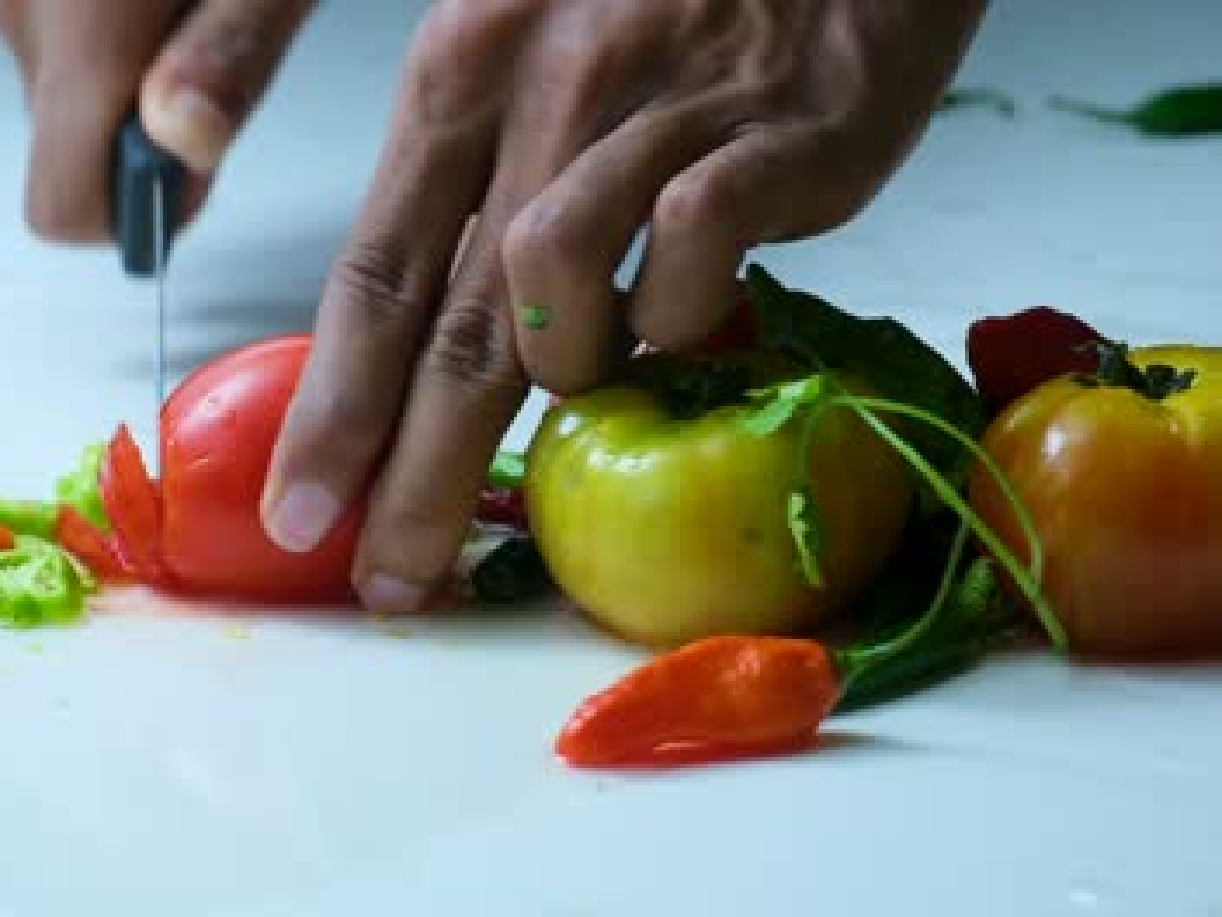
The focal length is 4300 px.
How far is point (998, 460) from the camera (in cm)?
69.8
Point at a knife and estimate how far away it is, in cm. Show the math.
Location: (147, 230)
Edges: (137, 116), (157, 470)
Size in the image = √((157 − 137)² + (470 − 116)²) = 355 px
True size ≈ 7.2 cm
Depth = focal length × true size ÷ size in the image = 4300 × 7.2 ÷ 355 = 87.2 cm
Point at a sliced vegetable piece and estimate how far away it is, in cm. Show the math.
Location: (130, 505)
Edges: (119, 428), (147, 578)
Size in the image = √((147 − 119)² + (578 − 428)²) = 153 px
True size ≈ 2.6 cm
Depth = focal length × true size ÷ size in the image = 4300 × 2.6 ÷ 153 = 73.1 cm
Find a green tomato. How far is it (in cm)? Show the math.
Location: (706, 501)
Edges: (529, 491), (907, 512)
Size in the image = √((907 − 529)² + (512 − 491)²) = 379 px
True size ≈ 6.1 cm
Depth = focal length × true size ÷ size in the image = 4300 × 6.1 ÷ 379 = 69.2 cm
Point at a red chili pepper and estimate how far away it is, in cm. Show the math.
Location: (706, 703)
Edges: (557, 738), (838, 675)
Size in the image = √((838 − 557)² + (738 − 675)²) = 288 px
True size ≈ 4.4 cm
Depth = focal length × true size ÷ size in the image = 4300 × 4.4 ÷ 288 = 65.7 cm
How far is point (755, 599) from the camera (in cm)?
68.8
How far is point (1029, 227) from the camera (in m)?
0.97
